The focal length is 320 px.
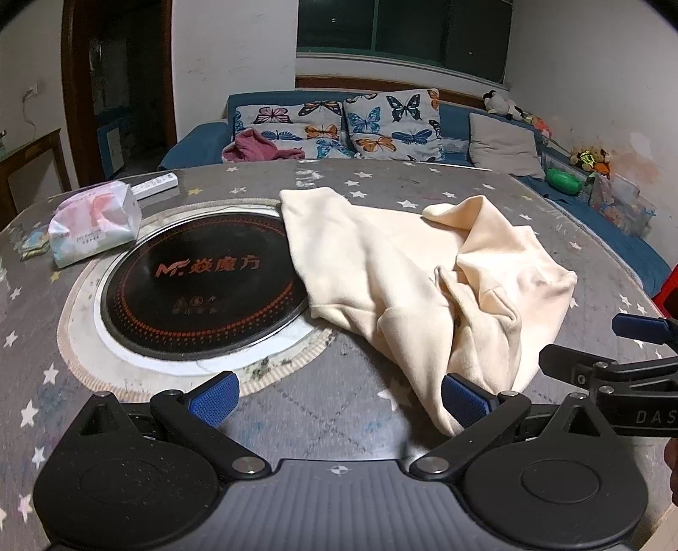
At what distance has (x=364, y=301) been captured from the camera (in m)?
0.229

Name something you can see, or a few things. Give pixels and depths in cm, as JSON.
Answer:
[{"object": "round star-patterned table", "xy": [424, 187], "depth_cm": 48.1}, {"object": "tissue pack", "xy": [95, 223], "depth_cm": 27.3}, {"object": "black inset cooktop", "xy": [199, 288], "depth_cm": 27.0}]

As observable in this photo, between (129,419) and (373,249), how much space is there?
23.8cm

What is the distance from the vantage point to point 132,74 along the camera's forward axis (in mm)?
2269

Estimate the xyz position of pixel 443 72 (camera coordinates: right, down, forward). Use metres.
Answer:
(0.848, -1.868, 2.018)

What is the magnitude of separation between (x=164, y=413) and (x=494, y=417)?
3.88 inches

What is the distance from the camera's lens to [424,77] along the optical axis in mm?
2023

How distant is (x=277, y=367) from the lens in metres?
0.207

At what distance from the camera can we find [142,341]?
21.6 centimetres

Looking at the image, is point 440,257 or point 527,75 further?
point 527,75

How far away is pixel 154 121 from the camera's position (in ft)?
8.828

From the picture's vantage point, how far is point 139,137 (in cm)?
274.4

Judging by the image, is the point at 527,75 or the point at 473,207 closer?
the point at 473,207

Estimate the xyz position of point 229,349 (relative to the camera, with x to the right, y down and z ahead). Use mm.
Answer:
(-82, 38, 220)

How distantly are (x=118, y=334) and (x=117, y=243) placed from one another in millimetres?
144

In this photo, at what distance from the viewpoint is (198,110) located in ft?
5.098

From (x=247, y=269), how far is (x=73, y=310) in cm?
19.2

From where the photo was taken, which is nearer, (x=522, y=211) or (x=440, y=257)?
(x=440, y=257)
